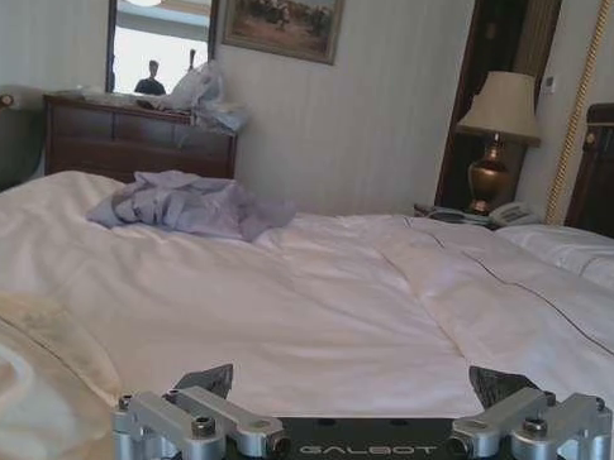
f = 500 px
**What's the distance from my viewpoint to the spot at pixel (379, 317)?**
Close to 0.830 m.

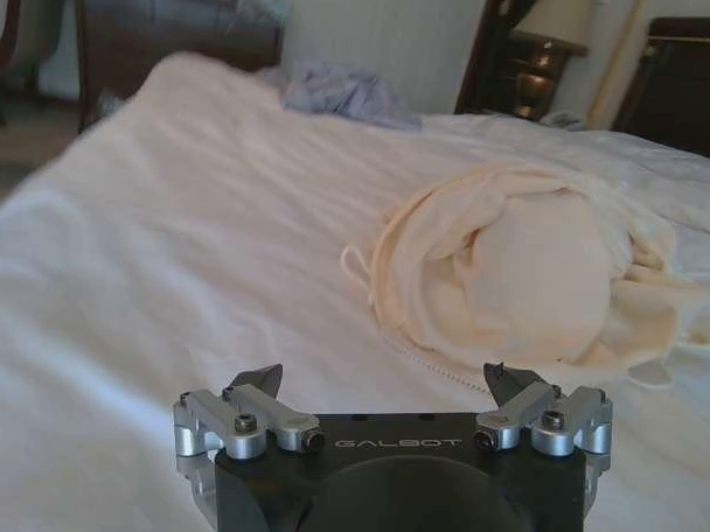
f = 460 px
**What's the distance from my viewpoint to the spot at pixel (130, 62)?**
Close to 2.753 m.

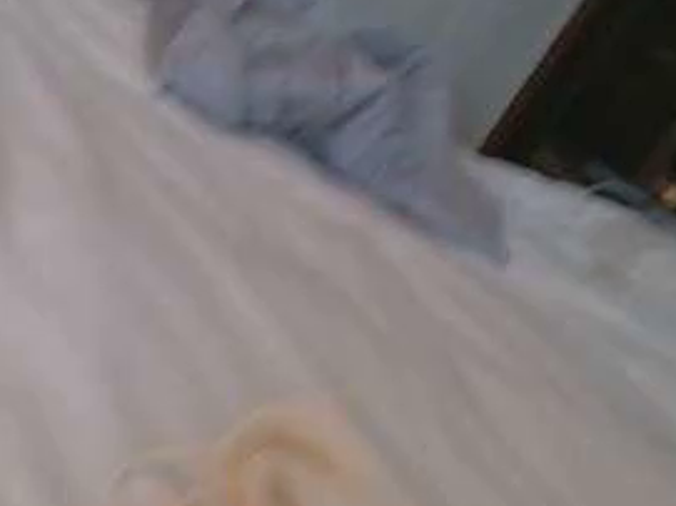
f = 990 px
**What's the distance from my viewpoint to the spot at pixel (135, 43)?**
Close to 0.862 m.

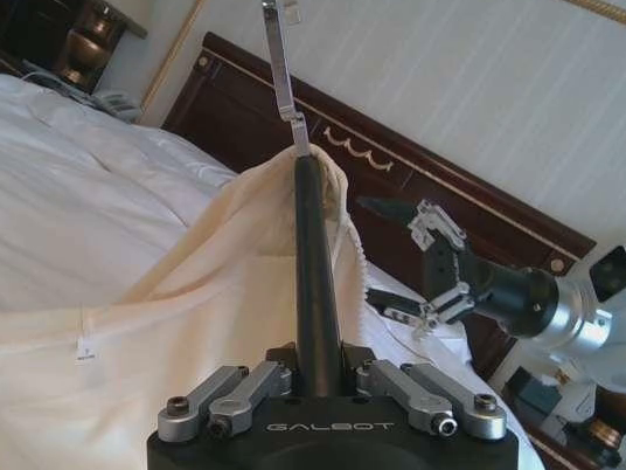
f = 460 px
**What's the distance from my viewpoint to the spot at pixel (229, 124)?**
Close to 2.240 m.

